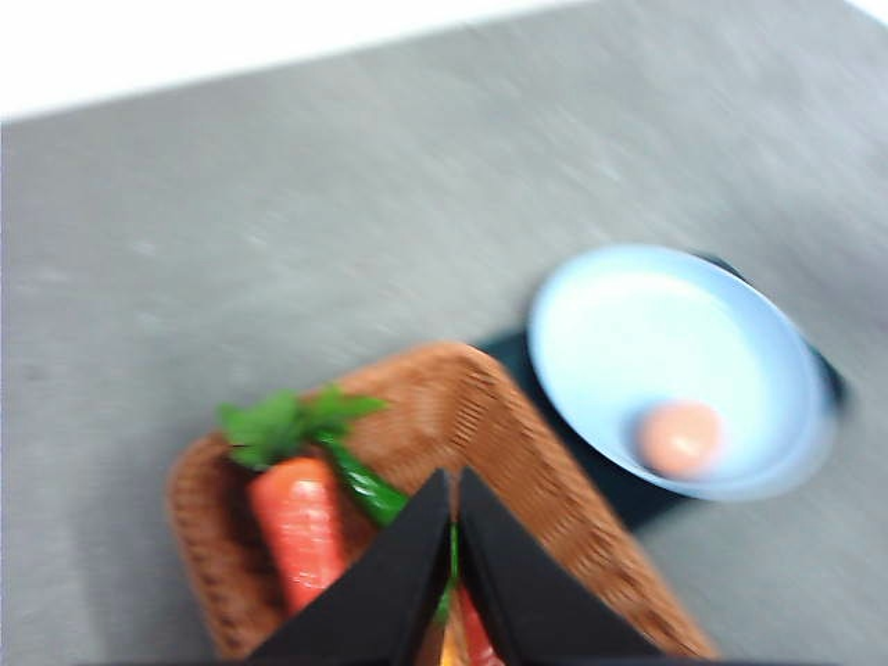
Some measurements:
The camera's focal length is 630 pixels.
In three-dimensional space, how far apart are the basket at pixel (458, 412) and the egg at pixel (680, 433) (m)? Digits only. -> 0.145
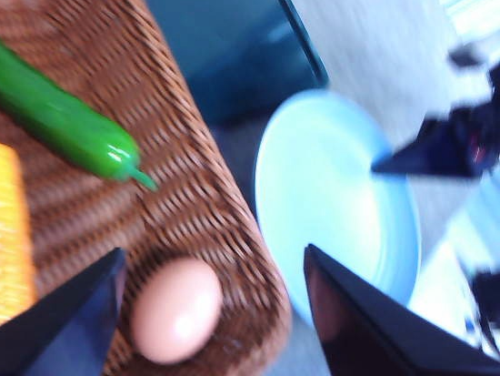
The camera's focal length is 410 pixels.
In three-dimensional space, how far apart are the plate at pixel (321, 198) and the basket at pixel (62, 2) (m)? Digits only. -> 0.271
